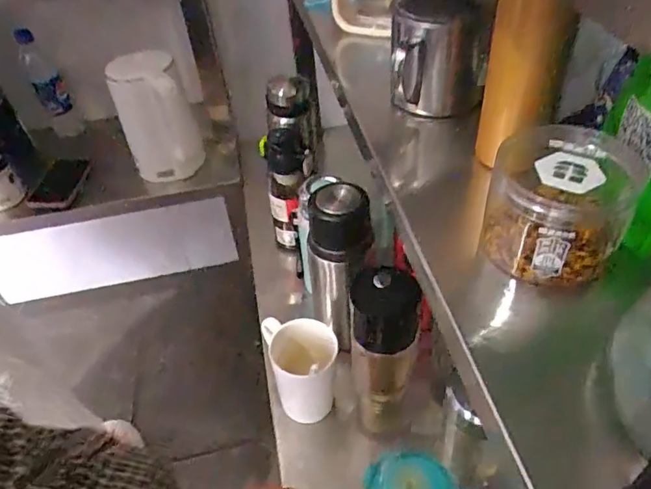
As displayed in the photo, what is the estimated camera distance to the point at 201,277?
4.668 ft

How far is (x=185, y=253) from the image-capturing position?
1.383 m

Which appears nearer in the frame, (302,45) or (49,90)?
(302,45)

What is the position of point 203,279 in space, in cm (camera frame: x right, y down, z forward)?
(-33.8, 9.8, 142.2)

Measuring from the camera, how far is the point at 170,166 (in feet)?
3.159

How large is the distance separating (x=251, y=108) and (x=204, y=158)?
183mm

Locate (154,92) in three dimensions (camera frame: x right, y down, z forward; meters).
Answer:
(-0.290, -0.257, 0.870)

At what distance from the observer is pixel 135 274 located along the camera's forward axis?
144.7 centimetres

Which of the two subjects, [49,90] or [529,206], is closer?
[529,206]

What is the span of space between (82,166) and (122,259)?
0.347m

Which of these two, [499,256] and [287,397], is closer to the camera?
[499,256]

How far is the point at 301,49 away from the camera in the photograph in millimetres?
872

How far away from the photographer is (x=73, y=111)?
110.1 cm

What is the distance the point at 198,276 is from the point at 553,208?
48.65 inches

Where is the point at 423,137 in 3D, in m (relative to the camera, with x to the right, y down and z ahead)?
(0.096, -0.105, 0.504)

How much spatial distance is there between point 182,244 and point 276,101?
2.132 feet

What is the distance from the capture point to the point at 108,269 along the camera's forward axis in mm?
1440

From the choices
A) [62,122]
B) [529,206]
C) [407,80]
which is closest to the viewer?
[529,206]

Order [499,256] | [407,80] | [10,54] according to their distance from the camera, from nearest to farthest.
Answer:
[499,256]
[407,80]
[10,54]

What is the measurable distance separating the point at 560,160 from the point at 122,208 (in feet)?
2.831

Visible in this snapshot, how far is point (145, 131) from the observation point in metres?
0.930

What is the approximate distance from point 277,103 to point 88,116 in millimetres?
525

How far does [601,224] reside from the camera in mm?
296
